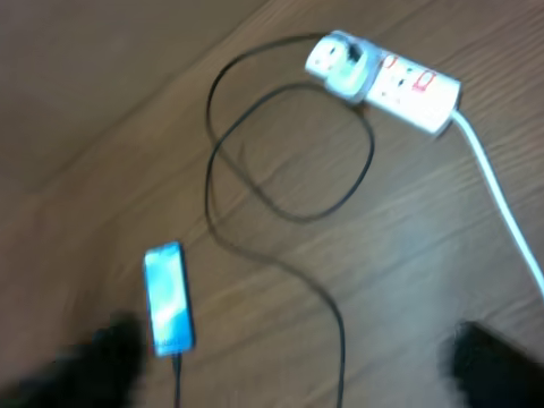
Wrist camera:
**Question:** If this photo were flipped horizontally, left to right, would the phone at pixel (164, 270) be on the right or left side of the white adaptor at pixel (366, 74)?
A. right B. left
**Answer:** A

**Question:** Suppose the white adaptor moved straight down the image without any sideways drift. Would it end up in the right half of the frame?
A. no B. yes
**Answer:** B

**Question:** If the gripper ignored the item closer to the image's top edge, which of the phone or the white adaptor would it pick?
A. the white adaptor B. the phone
**Answer:** B

**Question:** If the gripper ignored the item closer to the image's bottom edge, which of the phone or the white adaptor would it pick?
A. the phone B. the white adaptor
**Answer:** B

